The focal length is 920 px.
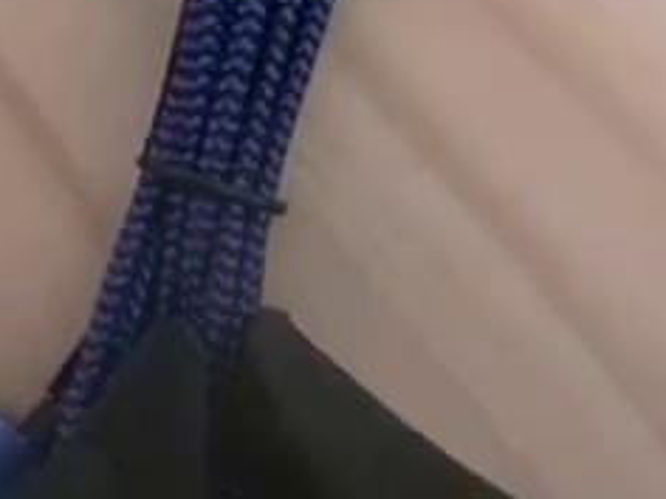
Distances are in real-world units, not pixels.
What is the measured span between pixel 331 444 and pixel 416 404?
0.030 meters

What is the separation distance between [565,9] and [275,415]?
0.062 m

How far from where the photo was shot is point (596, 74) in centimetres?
11.3

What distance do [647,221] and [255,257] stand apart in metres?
0.044

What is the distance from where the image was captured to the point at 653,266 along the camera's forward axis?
112mm

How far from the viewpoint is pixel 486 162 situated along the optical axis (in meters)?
0.110

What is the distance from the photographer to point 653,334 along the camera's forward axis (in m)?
0.112

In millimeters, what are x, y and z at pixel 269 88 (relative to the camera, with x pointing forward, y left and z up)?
(106, 8, 18)

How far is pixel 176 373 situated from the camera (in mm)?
87

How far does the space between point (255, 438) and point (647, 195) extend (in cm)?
5.5

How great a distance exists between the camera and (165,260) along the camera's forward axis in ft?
0.339

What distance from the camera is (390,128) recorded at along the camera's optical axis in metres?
0.109

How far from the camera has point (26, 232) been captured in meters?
0.100

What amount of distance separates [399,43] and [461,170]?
0.65 inches

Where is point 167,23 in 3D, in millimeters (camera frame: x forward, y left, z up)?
(105, 19, 27)

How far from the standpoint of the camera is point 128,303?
100 millimetres

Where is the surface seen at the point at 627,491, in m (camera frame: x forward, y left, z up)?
(0.111, -0.031, -0.026)
